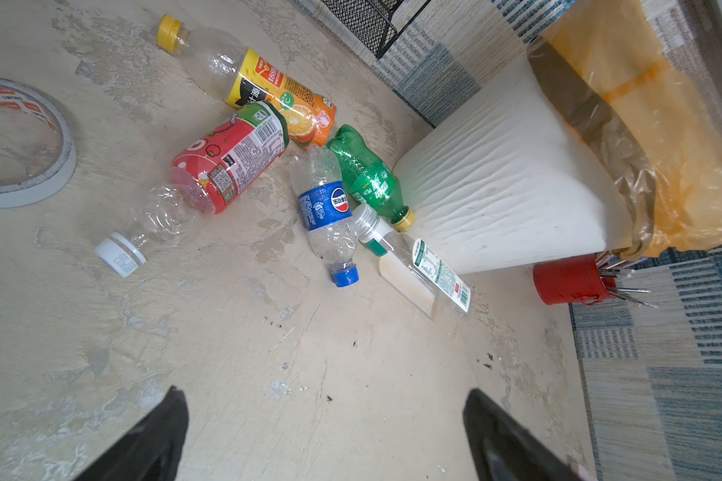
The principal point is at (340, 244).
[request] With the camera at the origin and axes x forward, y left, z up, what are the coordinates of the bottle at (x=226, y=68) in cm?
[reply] 30.6, 10.5, 17.0
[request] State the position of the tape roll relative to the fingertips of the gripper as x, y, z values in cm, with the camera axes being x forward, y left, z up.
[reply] 13.2, 24.8, 15.6
